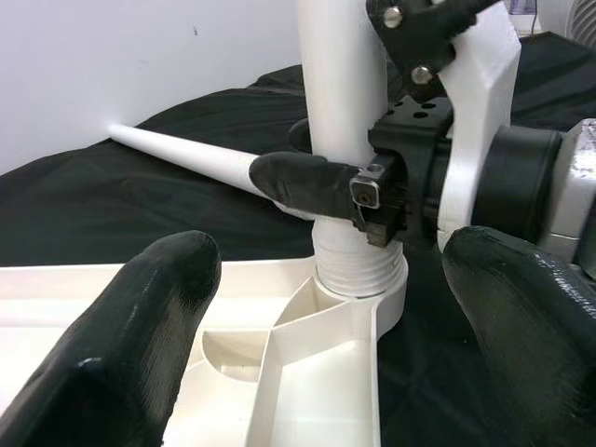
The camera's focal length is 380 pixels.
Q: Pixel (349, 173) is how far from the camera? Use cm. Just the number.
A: 15.5
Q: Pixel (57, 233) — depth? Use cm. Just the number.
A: 38.2
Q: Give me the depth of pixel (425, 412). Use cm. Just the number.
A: 18.4
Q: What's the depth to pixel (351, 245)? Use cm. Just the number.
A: 19.3
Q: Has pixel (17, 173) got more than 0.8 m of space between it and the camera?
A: No
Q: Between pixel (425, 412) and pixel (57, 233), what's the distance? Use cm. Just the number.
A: 37.4
